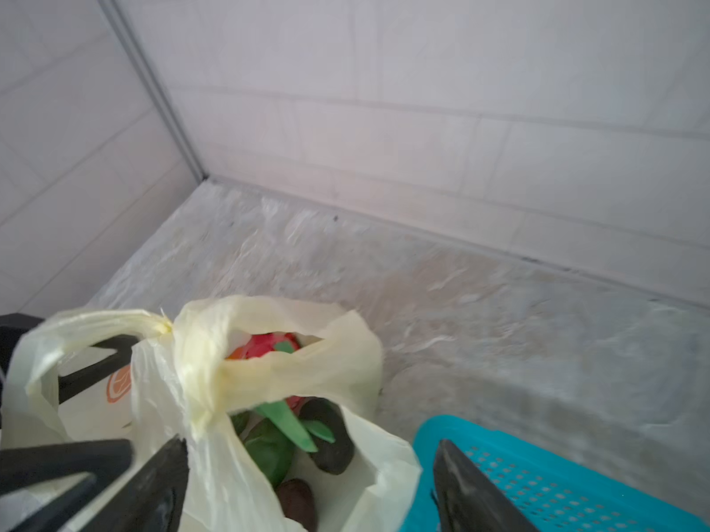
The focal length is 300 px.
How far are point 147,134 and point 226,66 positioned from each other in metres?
0.264

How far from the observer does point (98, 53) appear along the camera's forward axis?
50.3cm

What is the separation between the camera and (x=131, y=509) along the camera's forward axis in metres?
0.060

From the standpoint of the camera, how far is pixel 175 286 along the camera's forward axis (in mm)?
521

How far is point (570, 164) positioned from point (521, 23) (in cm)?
16.1

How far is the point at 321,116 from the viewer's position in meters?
0.495

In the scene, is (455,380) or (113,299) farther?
(113,299)

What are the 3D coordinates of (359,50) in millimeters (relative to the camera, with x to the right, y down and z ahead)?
(3, -263, 402)

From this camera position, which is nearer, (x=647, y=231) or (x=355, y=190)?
(x=647, y=231)

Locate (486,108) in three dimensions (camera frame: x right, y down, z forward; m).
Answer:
(0.156, -0.178, 0.392)

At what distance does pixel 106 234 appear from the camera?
589 mm

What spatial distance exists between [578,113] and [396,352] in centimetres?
32.8

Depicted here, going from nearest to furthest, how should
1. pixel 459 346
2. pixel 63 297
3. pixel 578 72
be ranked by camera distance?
pixel 578 72 → pixel 459 346 → pixel 63 297

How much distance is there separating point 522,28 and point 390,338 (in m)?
0.356

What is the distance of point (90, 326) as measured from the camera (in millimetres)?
155

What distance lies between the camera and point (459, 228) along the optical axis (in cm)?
52.7

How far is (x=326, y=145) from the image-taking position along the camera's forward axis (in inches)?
20.88
